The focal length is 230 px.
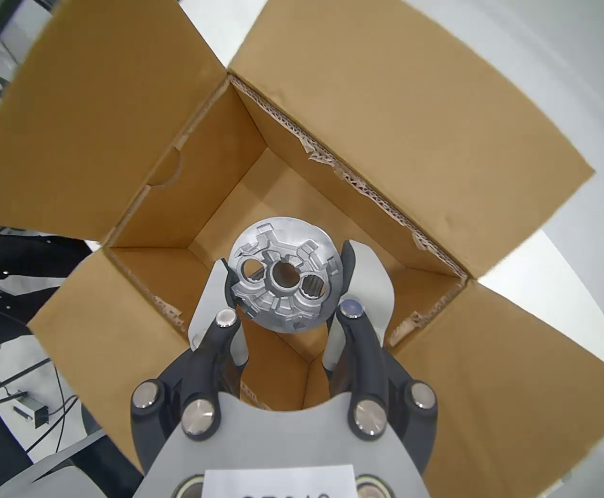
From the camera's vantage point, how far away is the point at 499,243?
0.185m

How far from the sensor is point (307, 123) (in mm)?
208

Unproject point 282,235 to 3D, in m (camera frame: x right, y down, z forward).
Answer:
(-0.010, -0.005, 0.120)

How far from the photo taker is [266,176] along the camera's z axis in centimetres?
36.8

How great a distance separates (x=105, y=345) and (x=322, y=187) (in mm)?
308

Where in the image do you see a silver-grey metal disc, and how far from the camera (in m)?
[285,281], 0.122 m

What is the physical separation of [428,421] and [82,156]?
0.275 m

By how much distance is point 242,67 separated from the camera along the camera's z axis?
0.211 metres

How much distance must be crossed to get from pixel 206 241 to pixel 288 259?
1.011 feet

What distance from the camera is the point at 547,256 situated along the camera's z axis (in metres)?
0.326

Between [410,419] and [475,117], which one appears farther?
[475,117]

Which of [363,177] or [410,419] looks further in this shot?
[363,177]

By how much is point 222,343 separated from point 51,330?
0.899 feet

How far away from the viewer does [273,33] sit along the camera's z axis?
200 millimetres

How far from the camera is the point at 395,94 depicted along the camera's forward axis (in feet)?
0.619

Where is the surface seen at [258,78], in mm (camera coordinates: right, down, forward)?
(-41, -158, 210)

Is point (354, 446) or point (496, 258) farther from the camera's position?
point (496, 258)

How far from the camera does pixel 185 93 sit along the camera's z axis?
0.640ft
